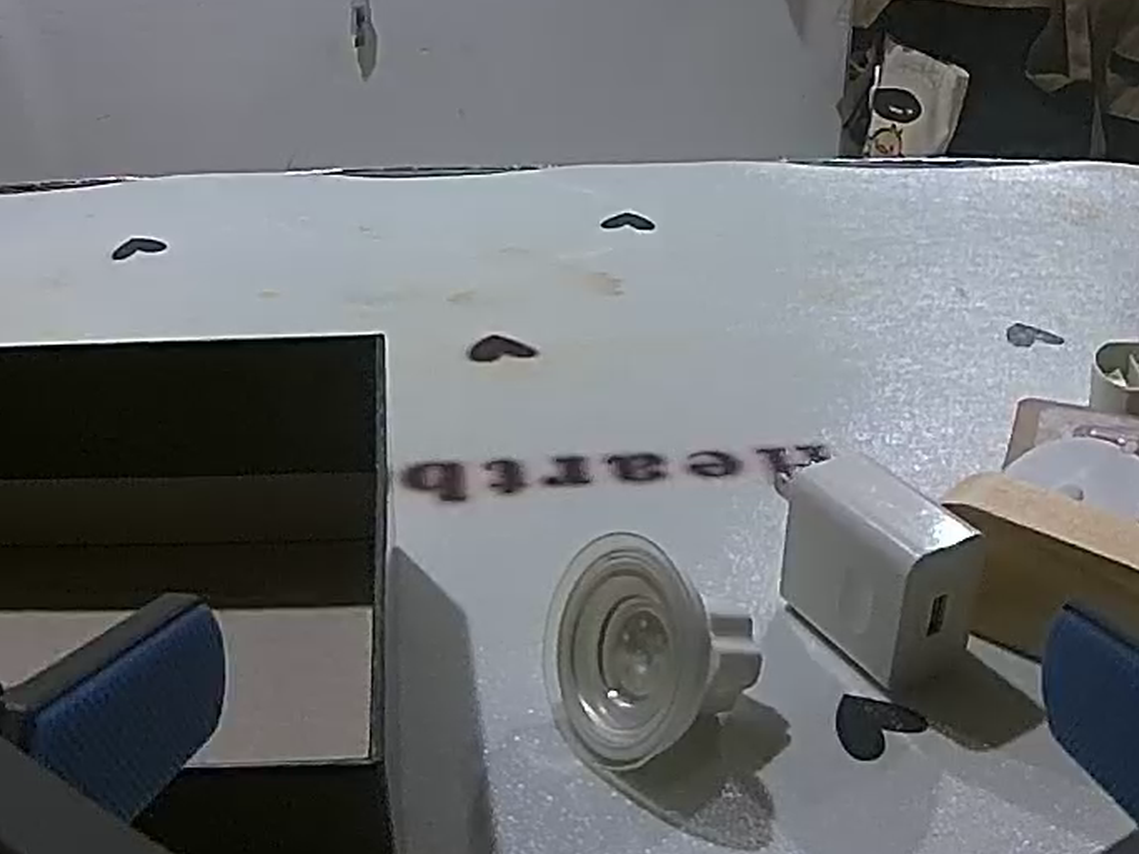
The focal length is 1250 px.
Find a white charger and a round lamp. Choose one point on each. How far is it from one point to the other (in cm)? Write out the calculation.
White charger: pixel (875, 570), depth ≈ 31.3 cm
Round lamp: pixel (633, 653), depth ≈ 29.3 cm
Gap across the image ≈ 6.4 cm
Depth gap = 31.3 - 29.3 = 2.0 cm
Total distance = √(gap across the image² + depth gap²) = √(6.4² + 2.0²) = 6.7 cm
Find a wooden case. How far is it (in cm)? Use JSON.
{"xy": [1079, 556], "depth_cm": 31.5}
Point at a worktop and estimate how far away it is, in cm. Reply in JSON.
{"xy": [638, 270], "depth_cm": 60.0}
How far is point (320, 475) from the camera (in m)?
0.35
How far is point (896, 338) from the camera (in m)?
0.53
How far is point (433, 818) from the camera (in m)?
0.27
